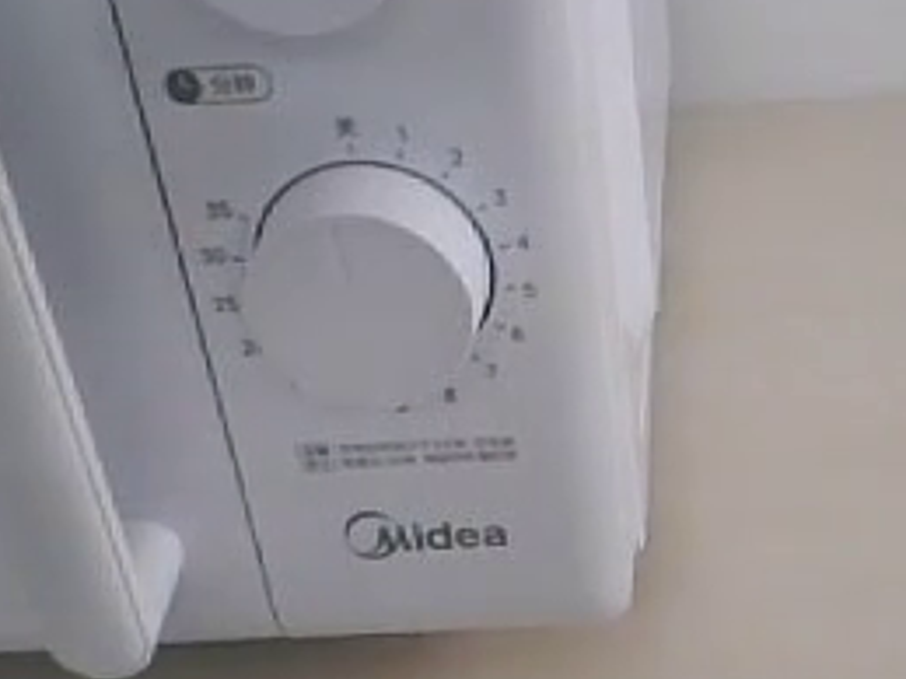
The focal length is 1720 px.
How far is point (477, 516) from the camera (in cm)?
37.2
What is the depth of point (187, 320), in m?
0.342
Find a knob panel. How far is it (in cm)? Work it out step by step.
Location: (369, 285)
Endpoints: (243, 285), (491, 285)
Apparent size = 491 - 243 = 248 px
Real size ≈ 4.6 cm
Depth = focal length * real size / apparent size = 1720 * 4.6 / 248 = 31.9 cm
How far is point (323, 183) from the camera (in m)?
0.317
